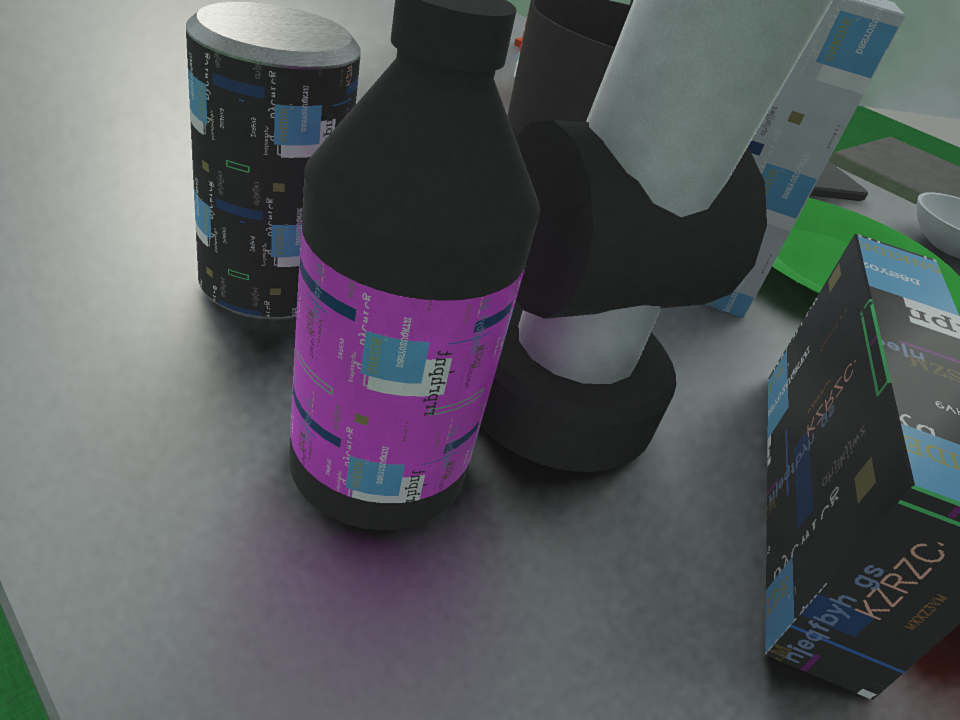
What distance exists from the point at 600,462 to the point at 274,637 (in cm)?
14.0

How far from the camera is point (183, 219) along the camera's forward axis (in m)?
0.38

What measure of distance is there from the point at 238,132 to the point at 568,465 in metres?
0.18

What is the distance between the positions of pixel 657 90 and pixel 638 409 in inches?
4.77

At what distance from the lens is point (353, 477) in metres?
0.23

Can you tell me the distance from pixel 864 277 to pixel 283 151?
23.8cm

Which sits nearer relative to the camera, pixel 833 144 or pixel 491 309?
pixel 491 309

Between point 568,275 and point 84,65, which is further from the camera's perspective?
point 84,65

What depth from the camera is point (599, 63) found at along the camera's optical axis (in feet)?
1.59

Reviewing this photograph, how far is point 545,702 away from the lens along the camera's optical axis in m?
0.21

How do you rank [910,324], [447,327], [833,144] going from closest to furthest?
1. [447,327]
2. [910,324]
3. [833,144]

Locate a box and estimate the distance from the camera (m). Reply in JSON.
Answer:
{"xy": [865, 473], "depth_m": 0.220}

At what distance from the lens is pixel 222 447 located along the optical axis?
0.27 meters

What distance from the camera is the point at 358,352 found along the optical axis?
20.4 cm

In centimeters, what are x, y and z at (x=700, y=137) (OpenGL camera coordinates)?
(6.7, 6.8, -21.5)

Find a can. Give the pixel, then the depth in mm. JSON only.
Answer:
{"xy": [260, 142], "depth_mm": 272}

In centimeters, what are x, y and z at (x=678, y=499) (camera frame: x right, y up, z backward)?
(8.2, -5.8, -29.4)

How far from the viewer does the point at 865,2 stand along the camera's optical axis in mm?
322

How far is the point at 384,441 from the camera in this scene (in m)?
0.22
